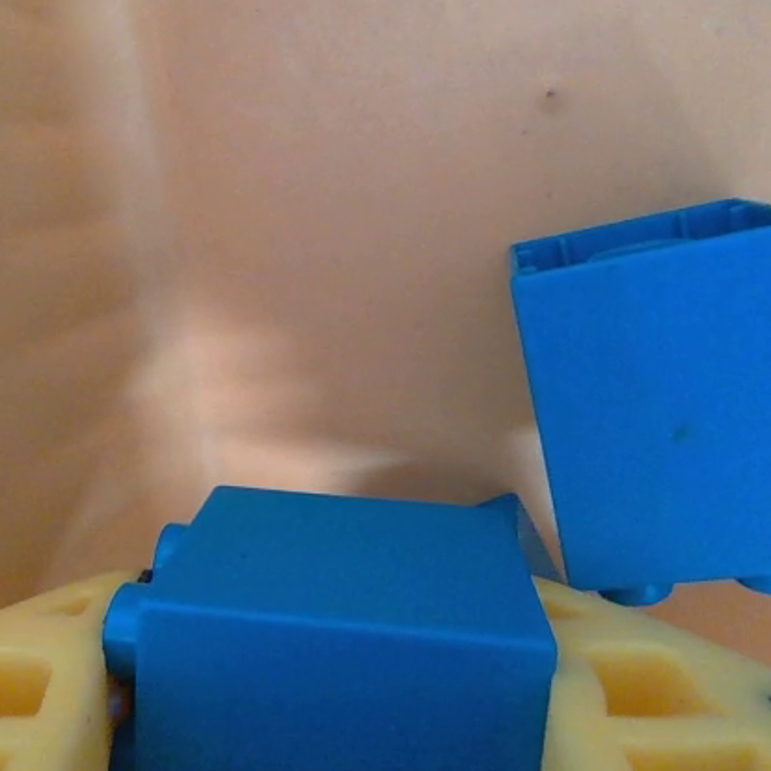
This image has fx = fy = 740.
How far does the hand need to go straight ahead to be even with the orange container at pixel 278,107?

~1.9 inches

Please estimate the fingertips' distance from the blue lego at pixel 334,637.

~1.2 inches

